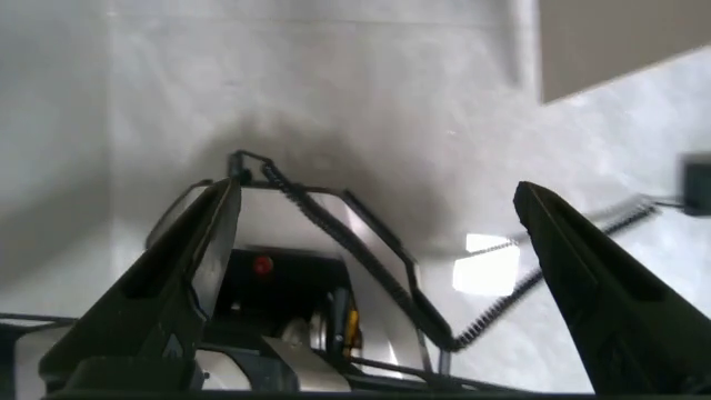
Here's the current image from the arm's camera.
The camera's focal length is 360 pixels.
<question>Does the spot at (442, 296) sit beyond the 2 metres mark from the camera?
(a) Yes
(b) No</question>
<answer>b</answer>
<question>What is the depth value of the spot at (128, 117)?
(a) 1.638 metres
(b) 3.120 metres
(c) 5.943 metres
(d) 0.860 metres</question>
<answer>d</answer>
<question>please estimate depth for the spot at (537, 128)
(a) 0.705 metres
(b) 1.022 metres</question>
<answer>a</answer>
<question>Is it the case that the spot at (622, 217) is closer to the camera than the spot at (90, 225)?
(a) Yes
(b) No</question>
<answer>a</answer>
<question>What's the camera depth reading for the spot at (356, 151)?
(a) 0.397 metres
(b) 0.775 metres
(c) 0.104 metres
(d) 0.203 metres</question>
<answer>b</answer>
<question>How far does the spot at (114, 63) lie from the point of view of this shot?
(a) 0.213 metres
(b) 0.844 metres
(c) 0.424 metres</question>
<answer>b</answer>
